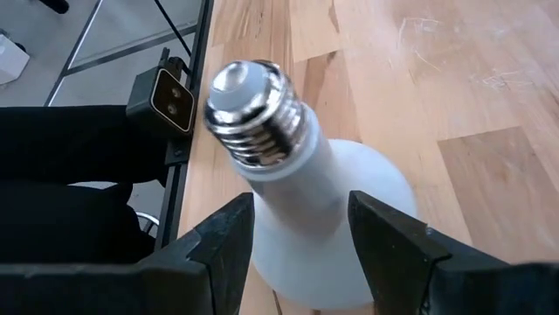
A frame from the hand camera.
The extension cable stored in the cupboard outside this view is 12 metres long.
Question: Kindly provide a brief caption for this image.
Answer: Light bulb near a robotic gripper

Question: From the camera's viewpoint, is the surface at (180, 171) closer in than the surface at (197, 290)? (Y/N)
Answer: N

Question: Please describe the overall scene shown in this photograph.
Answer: A white light bulb with a silver screw base stands with its base pointing upwards on a wooden tabletop, close to two black gripper fingers. A black rail runs along the edge of the table, with a small black device featuring two round openings attached to it. Dark-clothed legs and a grey floor are visible to the left.

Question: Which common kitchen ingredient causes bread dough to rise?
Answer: Yeast

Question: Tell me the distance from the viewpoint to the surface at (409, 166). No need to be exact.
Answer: 17 cm or so.

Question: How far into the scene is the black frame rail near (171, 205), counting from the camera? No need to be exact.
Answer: I'd estimate 23 cm.

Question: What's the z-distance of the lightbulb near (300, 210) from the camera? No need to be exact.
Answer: The lightbulb near (300, 210) sits about 11 cm away.

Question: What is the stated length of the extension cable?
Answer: 12 metres

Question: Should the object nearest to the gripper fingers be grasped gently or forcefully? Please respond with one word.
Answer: Gently

